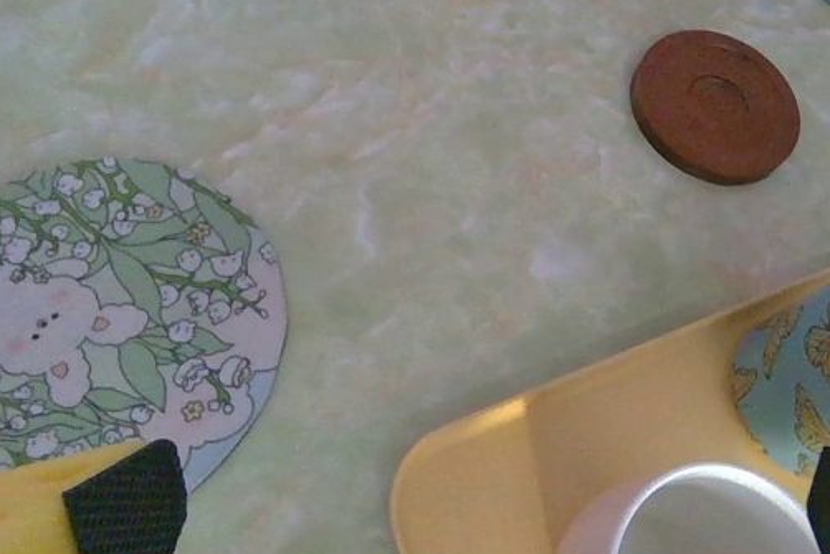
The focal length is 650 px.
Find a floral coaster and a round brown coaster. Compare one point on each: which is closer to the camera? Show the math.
Floral coaster: pixel (124, 315), depth ≈ 30.2 cm
Round brown coaster: pixel (715, 108), depth ≈ 40.7 cm
Depths: 30.2 < 40.7
Closer to the camera: floral coaster
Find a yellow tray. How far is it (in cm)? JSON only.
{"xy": [488, 493], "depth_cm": 29.5}
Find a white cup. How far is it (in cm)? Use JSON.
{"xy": [720, 551], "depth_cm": 25.7}
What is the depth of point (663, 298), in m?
0.355
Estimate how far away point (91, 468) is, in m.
0.079
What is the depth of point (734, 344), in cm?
34.6
